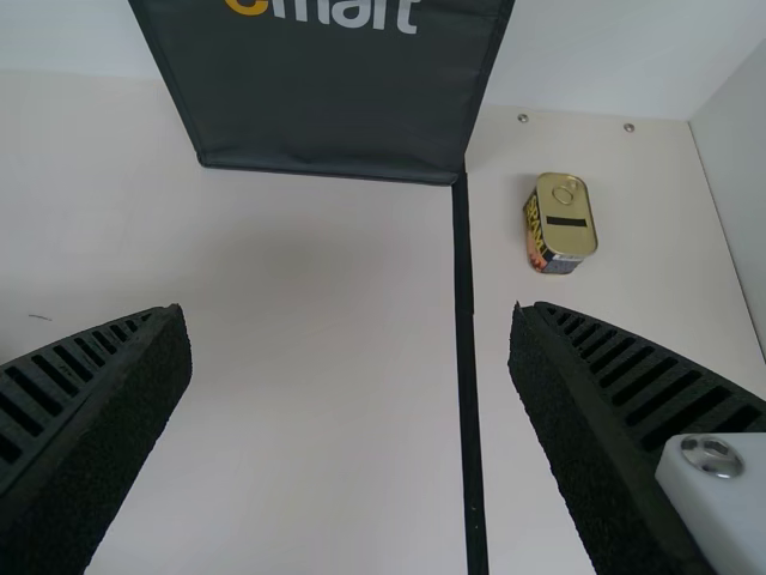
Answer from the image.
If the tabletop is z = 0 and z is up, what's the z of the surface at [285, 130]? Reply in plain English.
Relative to the tabletop, the height of the surface at [285, 130] is 6.1cm.

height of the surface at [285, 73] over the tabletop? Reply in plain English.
Measured up from the tabletop, the surface at [285, 73] is at 13.3cm.

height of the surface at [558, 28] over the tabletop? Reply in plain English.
Measured up from the tabletop, the surface at [558, 28] is at 10.8cm.

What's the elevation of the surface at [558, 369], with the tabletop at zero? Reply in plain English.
The surface at [558, 369] is 34.8cm above the tabletop.

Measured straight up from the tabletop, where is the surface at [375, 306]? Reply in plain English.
Measured up from the tabletop, the surface at [375, 306] is at 0.0cm.

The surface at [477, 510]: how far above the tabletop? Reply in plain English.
Measured up from the tabletop, the surface at [477, 510] is at 0.0cm.

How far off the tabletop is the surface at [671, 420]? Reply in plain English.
The surface at [671, 420] is 36.1cm above the tabletop.

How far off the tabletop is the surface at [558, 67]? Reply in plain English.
The surface at [558, 67] is 6.0cm above the tabletop.

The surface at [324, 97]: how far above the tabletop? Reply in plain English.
Relative to the tabletop, the height of the surface at [324, 97] is 10.9cm.

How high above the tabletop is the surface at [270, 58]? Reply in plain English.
The surface at [270, 58] is 14.7cm above the tabletop.

